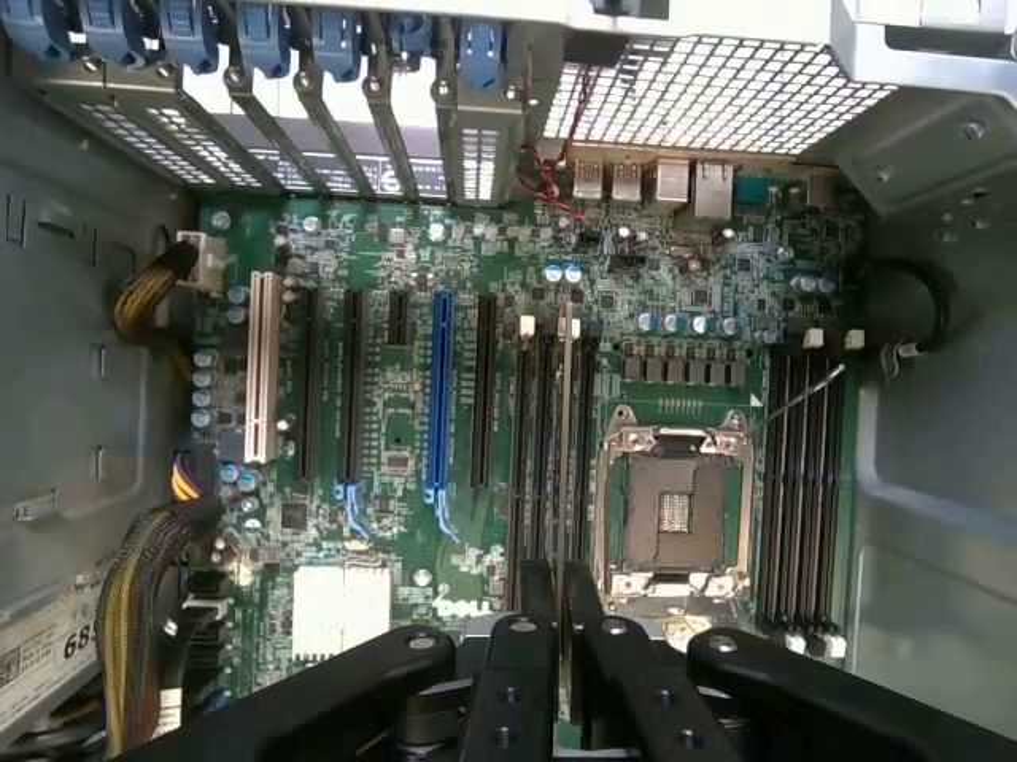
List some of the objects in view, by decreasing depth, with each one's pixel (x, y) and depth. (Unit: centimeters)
- green motherboard: [452, 383]; 29.6 cm
- black yellow cable bundle: [183, 484]; 25.5 cm
- black yellow cable bundle: [137, 304]; 22.1 cm
- black yellow cable bundle: [127, 626]; 21.0 cm

